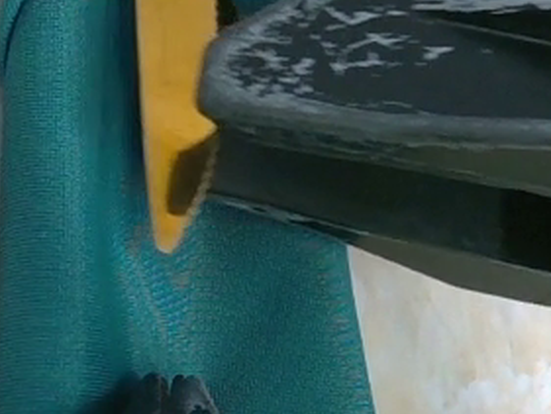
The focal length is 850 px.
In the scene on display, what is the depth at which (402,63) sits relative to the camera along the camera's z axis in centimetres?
13.3

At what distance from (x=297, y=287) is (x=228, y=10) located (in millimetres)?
58

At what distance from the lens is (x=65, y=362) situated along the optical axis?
0.411 feet

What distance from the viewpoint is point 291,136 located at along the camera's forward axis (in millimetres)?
132

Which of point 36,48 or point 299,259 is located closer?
point 36,48

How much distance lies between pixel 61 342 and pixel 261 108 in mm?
46

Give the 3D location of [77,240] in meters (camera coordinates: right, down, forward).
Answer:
(-0.031, 0.005, 0.132)

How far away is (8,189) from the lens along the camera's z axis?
13.4cm

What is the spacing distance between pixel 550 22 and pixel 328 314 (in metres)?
0.063

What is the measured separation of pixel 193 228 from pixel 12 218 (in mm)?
38

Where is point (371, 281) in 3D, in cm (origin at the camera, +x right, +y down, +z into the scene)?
(2.4, 1.9, 22.0)

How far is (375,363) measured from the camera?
0.701 ft

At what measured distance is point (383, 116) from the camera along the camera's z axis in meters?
0.129

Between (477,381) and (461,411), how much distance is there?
0.045 feet

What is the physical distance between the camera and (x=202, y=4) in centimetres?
15.2

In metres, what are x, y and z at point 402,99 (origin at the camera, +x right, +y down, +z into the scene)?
(0.018, -0.016, 0.131)

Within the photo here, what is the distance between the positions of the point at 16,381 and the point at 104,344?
1.6 cm

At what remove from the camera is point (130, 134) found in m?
0.154

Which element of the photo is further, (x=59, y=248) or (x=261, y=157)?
(x=261, y=157)

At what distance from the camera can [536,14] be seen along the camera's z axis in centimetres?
13.4

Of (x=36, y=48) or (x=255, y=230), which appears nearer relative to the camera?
(x=36, y=48)
